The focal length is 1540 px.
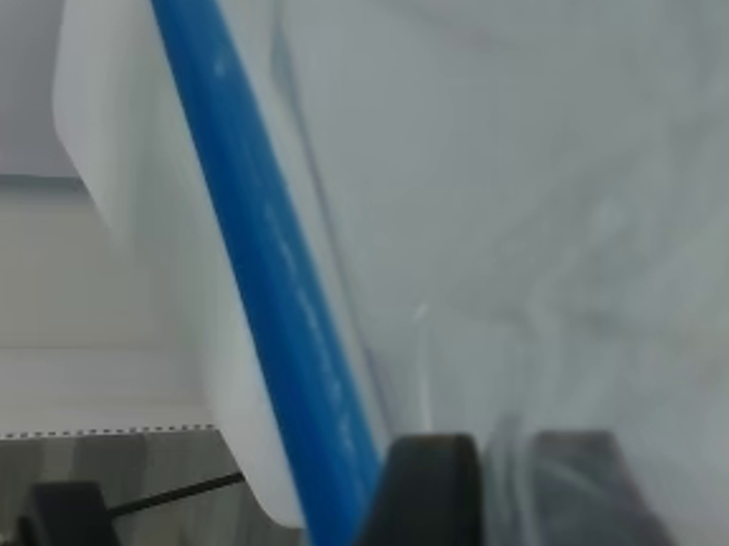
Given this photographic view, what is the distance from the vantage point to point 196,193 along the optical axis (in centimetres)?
63.2

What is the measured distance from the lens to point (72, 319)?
147.0 centimetres

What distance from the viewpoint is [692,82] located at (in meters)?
0.320

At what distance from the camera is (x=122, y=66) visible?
73.5 cm

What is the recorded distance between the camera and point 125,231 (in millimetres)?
724

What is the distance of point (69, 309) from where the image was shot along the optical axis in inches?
57.61

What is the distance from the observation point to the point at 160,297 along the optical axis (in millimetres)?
673

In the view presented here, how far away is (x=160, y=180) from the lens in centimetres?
67.7
